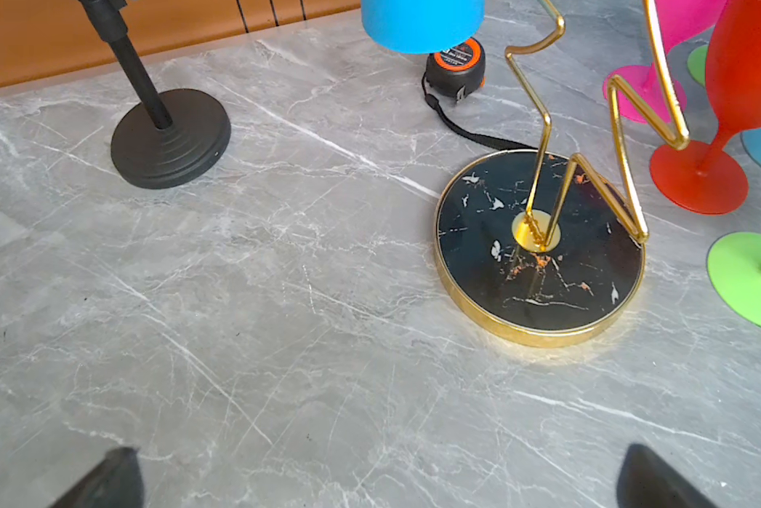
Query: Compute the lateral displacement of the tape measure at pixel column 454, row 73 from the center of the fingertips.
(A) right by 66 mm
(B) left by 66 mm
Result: (A)
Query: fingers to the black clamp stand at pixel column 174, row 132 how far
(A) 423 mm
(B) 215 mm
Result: (A)
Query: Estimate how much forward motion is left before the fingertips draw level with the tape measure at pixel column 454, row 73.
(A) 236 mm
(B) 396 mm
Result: (B)
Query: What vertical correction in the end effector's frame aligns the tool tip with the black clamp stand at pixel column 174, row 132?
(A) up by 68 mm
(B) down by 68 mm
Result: (B)
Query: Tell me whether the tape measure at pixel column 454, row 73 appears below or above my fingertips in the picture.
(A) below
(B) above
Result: (B)
